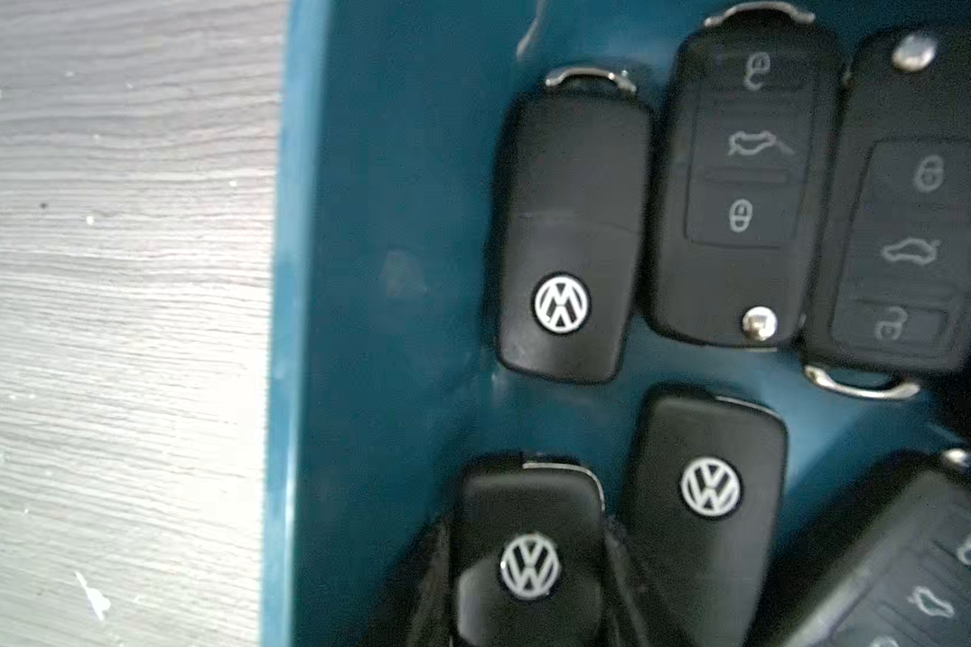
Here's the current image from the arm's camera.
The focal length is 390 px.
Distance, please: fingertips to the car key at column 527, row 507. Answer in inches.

0.8 in in a straight line.

